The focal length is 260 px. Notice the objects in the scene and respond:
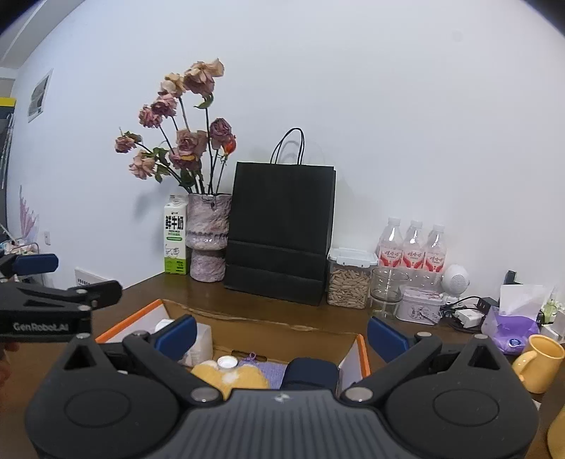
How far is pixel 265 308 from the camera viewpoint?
1.967 feet

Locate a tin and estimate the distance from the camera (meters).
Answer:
(420, 305), 0.547 meters

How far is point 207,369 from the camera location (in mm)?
279

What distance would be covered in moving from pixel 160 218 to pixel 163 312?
55.0cm

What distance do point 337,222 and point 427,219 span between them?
0.823 ft

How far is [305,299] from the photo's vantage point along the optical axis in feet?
2.07

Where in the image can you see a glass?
(386, 291)

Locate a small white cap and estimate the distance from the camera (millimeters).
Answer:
[226,361], 366 millimeters

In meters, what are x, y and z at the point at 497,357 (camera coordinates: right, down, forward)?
(0.072, 0.034, 0.061)

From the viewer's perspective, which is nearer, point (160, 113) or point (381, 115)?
point (160, 113)

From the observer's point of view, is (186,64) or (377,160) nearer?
(377,160)

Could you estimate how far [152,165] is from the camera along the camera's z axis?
0.59m

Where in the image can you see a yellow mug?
[540,363]

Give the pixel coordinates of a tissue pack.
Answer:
(509,321)

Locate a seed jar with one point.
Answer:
(350, 279)

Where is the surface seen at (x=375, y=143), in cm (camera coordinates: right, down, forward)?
(24.4, -29.4, 62.1)

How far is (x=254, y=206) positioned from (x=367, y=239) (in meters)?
0.31

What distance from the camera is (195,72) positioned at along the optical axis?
393 mm

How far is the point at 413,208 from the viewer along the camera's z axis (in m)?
0.63

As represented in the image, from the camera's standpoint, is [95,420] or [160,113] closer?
[95,420]

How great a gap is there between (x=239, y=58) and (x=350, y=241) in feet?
2.22

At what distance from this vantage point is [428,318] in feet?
1.77

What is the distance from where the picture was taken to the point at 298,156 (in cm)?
64.7
